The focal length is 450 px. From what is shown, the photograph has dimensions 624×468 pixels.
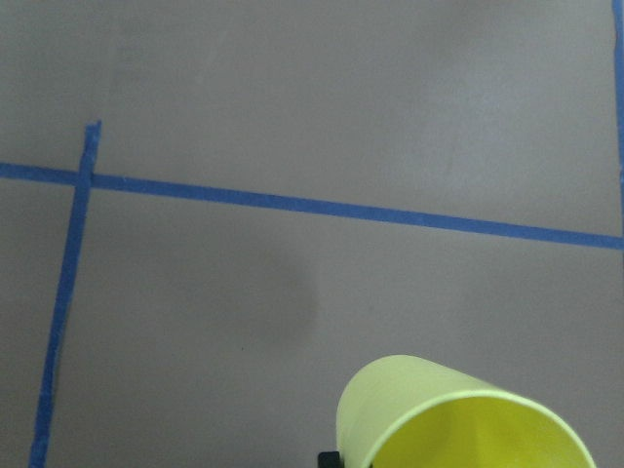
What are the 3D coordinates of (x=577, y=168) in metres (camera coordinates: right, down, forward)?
(0.214, -0.055, 0.366)

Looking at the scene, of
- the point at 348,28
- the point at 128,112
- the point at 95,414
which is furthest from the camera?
the point at 348,28

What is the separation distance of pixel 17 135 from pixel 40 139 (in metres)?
0.017

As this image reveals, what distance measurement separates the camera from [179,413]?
1.009ft

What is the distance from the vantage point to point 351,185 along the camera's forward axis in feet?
1.131

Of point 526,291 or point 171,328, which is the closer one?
point 171,328

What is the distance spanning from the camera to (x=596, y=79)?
0.380 metres

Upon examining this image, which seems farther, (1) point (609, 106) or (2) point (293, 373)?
(1) point (609, 106)

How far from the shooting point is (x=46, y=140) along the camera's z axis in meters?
0.326

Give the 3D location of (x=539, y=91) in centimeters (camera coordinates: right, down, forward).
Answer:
(18.8, -12.0, 37.4)

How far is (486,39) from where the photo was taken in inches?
14.88

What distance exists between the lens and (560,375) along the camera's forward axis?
339 millimetres

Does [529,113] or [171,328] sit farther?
[529,113]

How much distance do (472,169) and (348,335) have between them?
0.162 meters

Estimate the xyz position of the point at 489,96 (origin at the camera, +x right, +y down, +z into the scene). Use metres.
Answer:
(0.144, -0.115, 0.369)

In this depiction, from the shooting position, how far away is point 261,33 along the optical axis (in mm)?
358

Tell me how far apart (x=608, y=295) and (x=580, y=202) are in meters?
0.076

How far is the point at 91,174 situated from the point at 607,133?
1.339ft

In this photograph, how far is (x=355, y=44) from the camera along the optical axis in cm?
36.5

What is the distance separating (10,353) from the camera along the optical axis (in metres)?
0.302

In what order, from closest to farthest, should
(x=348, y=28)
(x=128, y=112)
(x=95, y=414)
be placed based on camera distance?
(x=95, y=414), (x=128, y=112), (x=348, y=28)

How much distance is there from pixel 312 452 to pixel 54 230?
237 millimetres

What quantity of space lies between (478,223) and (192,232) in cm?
21.6
